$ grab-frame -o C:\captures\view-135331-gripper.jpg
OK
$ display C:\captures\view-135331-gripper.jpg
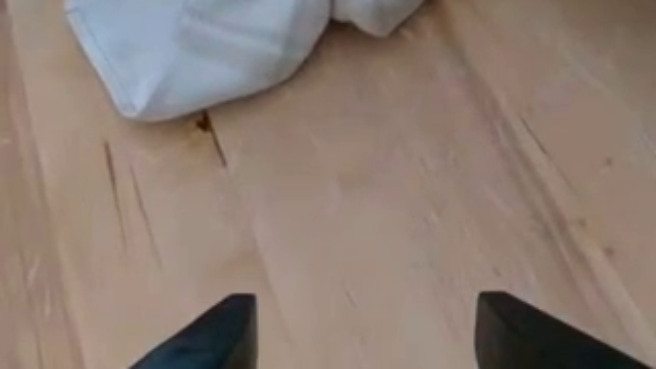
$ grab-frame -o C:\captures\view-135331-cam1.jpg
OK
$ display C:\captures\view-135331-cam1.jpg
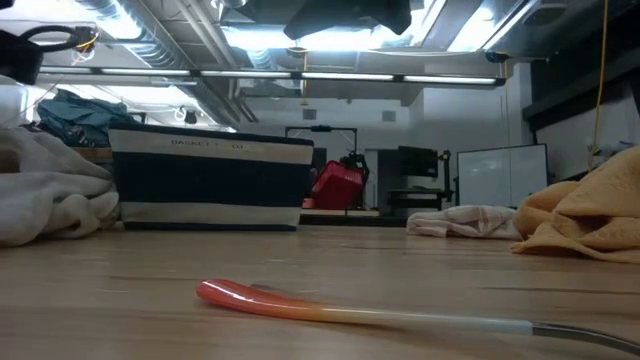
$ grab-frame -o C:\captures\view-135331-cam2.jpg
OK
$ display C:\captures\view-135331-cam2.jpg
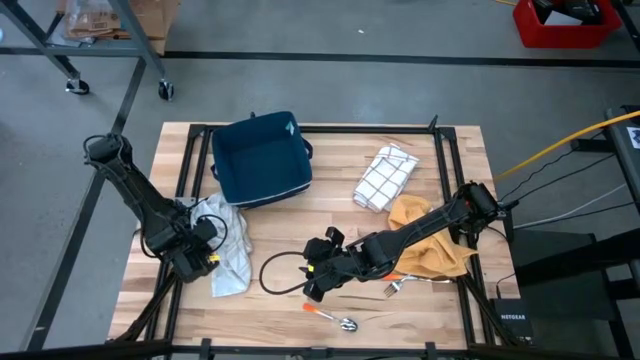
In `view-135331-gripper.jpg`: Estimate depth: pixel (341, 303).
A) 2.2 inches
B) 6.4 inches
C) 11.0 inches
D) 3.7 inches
C) 11.0 inches
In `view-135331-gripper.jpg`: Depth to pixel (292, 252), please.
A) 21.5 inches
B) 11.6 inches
B) 11.6 inches
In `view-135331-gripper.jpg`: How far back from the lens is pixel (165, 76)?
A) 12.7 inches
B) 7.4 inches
A) 12.7 inches
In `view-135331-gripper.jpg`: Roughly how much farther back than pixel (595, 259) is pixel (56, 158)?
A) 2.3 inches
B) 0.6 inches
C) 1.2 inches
A) 2.3 inches
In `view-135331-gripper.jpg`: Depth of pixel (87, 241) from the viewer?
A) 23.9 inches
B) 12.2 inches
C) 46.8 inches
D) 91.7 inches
B) 12.2 inches
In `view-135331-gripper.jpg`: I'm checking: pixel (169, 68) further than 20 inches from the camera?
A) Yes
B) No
B) No
